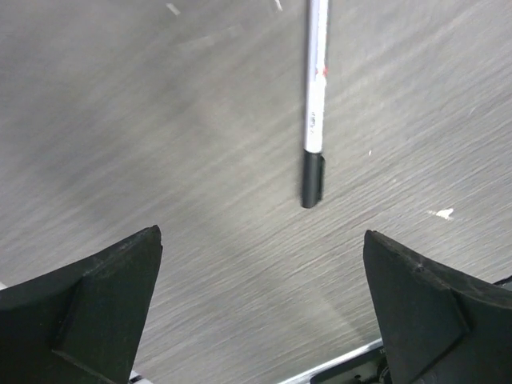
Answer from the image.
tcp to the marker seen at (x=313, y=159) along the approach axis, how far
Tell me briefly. Looks like 0.081m.
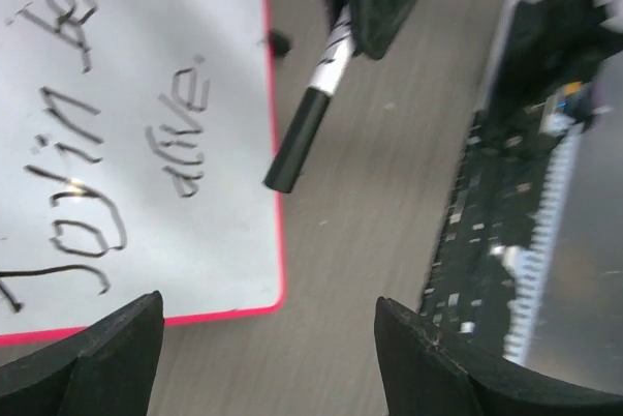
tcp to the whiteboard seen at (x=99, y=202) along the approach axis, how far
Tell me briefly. Looks like 0.129m.
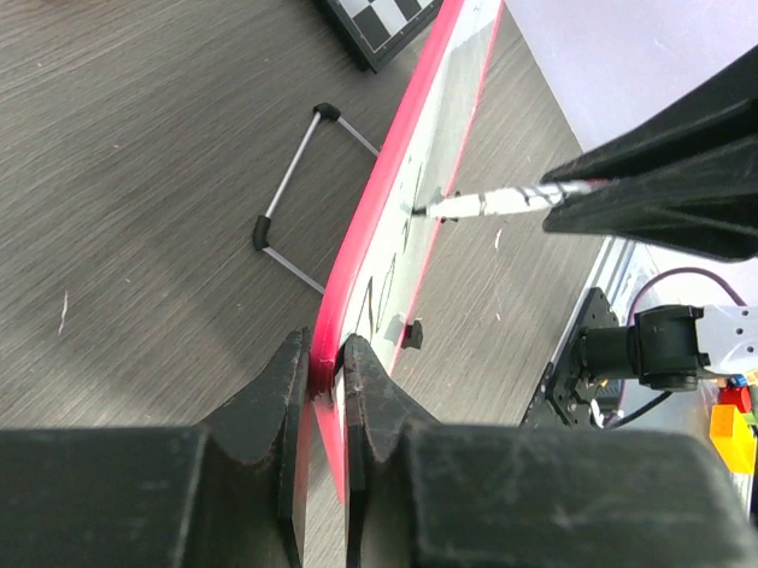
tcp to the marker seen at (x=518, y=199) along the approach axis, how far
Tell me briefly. Looks like 0.075m.
